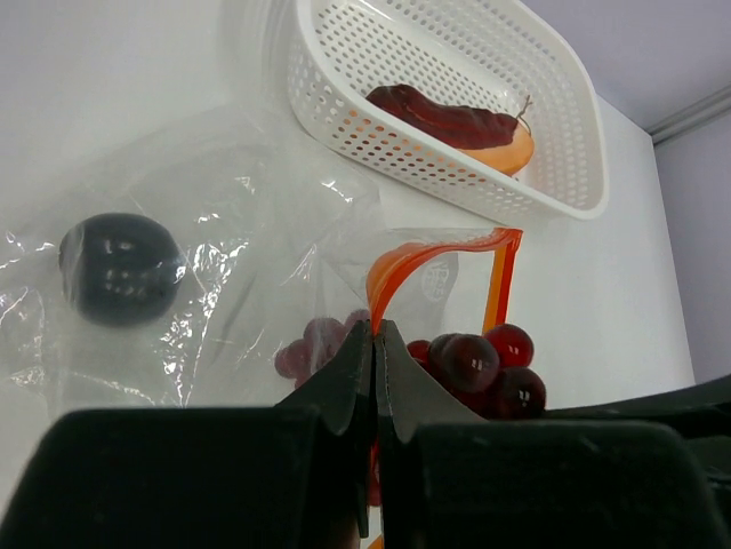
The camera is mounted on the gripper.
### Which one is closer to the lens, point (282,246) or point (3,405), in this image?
Point (3,405).

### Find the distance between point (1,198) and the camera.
24.7 cm.

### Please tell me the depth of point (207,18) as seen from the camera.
35.4 cm.

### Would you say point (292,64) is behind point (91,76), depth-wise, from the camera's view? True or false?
True.

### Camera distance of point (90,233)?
23.6 cm.

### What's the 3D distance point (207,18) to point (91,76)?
11.0 cm.

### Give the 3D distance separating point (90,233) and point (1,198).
6.2 cm.

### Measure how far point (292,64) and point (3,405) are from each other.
28.4 cm.

